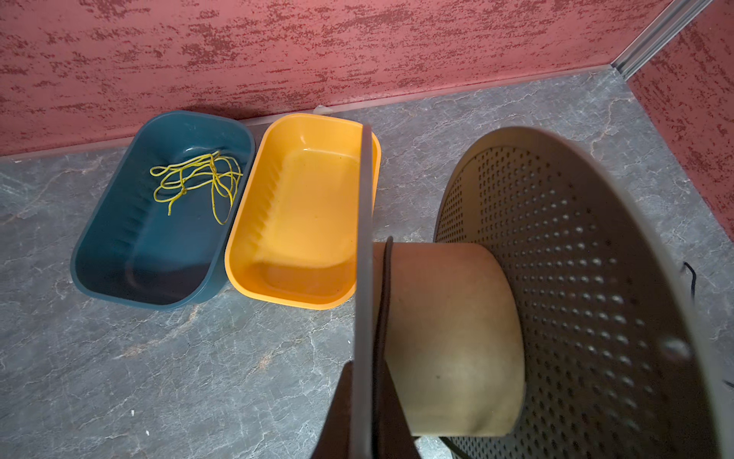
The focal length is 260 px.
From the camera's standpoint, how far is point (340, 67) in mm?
411

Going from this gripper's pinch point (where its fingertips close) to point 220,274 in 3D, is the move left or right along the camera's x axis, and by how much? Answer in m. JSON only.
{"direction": "left", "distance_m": 0.176}

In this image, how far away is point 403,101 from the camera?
1.527ft

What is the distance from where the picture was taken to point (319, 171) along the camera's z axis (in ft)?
1.346

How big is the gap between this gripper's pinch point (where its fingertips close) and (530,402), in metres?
0.063

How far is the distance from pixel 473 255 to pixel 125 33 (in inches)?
17.77

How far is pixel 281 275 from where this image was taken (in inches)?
14.13

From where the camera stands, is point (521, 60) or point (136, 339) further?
point (521, 60)

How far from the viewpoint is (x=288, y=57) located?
0.377 meters

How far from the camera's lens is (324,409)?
1.025 ft

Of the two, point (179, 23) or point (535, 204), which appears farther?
point (179, 23)

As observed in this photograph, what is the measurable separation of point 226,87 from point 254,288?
0.298 meters

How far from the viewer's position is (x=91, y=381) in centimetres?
31.4

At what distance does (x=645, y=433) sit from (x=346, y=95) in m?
0.496

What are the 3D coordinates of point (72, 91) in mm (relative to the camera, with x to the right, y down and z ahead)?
(-407, -178, 359)

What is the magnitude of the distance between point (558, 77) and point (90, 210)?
2.711 feet

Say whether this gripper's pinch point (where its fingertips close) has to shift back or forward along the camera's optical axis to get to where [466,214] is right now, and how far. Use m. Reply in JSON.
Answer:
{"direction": "forward", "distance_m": 0.057}

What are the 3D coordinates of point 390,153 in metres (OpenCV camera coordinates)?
(0.043, -0.115, 0.430)

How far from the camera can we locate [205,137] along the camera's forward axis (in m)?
0.392

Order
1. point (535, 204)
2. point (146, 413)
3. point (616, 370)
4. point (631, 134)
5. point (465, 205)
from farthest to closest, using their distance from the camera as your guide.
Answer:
point (631, 134) → point (146, 413) → point (465, 205) → point (535, 204) → point (616, 370)

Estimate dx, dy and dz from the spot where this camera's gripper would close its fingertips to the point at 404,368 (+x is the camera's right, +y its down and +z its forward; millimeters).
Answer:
(16, -2, 2)

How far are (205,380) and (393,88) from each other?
509 millimetres

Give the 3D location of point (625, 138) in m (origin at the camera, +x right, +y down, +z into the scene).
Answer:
(0.462, -0.147, 0.456)

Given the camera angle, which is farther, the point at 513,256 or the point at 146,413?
the point at 146,413

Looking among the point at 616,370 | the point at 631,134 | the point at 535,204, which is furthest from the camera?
the point at 631,134

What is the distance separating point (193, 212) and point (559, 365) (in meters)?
0.435

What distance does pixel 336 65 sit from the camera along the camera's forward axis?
408 millimetres
